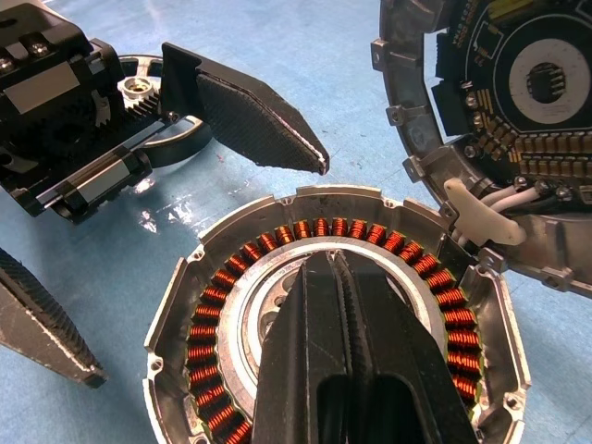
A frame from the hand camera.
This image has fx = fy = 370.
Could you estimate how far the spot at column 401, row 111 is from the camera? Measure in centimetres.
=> 10.8 centimetres.
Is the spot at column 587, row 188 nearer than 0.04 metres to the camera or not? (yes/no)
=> No.
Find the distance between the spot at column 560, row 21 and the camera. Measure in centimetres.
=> 6.5 centimetres.
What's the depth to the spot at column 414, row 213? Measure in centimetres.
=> 11.9 centimetres.
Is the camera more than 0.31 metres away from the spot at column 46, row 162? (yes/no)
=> No.
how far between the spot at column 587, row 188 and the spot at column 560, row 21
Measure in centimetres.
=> 3.2 centimetres.
